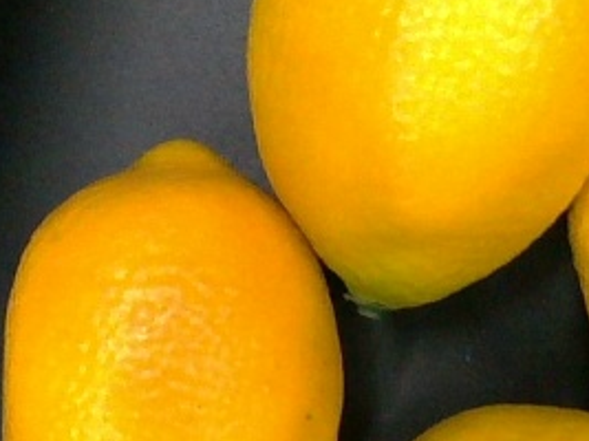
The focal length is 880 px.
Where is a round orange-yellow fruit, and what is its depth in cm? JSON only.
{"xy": [170, 373], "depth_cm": 13.3}
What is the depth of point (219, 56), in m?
0.19
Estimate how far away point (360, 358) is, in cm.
18.3
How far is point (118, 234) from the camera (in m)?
0.14
